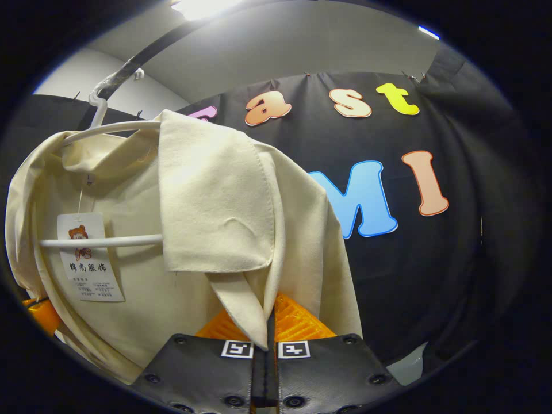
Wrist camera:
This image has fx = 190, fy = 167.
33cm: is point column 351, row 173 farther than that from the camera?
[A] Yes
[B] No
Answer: [A]
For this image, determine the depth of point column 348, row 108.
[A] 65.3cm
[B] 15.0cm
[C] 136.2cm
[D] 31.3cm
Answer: [A]
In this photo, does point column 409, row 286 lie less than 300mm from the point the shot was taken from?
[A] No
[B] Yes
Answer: [A]
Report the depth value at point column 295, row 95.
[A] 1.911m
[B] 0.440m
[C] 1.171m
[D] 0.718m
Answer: [D]
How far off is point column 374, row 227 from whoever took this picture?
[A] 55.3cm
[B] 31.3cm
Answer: [A]
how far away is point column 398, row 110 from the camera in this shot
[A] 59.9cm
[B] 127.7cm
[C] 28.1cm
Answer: [A]
